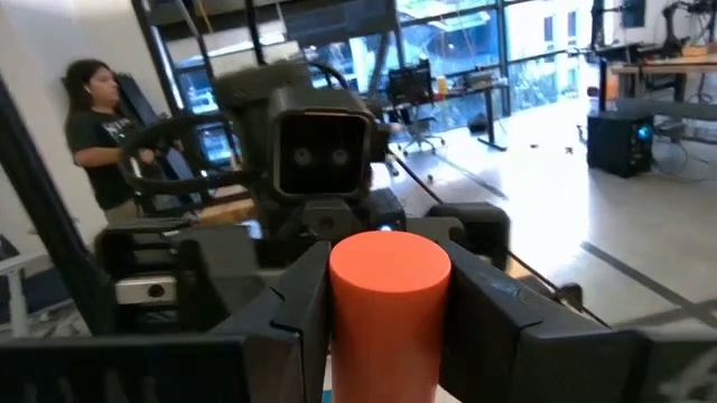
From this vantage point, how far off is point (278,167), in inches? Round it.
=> 7in.
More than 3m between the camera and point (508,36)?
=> yes
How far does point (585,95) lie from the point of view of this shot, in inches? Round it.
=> Depth: 163in.
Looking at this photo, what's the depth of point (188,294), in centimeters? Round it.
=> The camera is 14cm from point (188,294).
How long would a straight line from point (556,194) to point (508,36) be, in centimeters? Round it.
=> About 214cm, straight-line.
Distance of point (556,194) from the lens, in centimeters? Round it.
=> The camera is 311cm from point (556,194).
